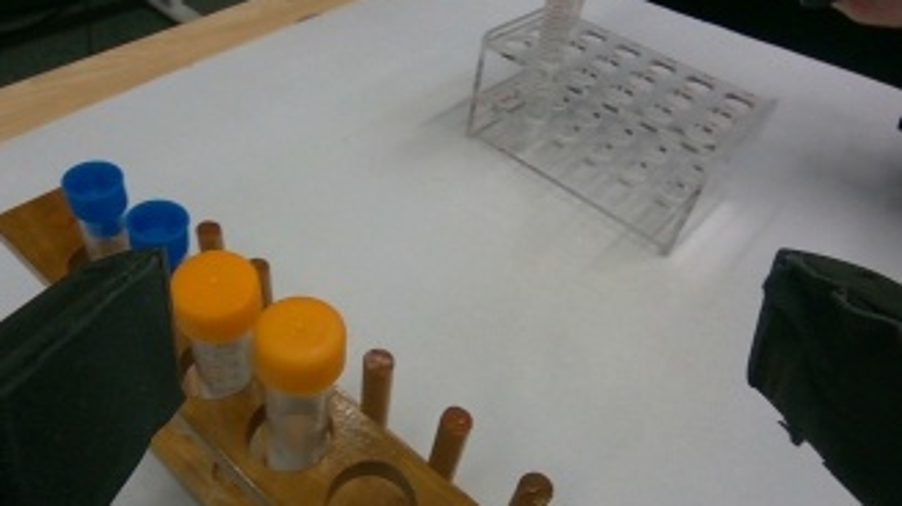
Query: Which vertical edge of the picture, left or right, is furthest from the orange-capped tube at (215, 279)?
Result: right
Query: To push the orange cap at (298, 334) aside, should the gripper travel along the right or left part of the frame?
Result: left
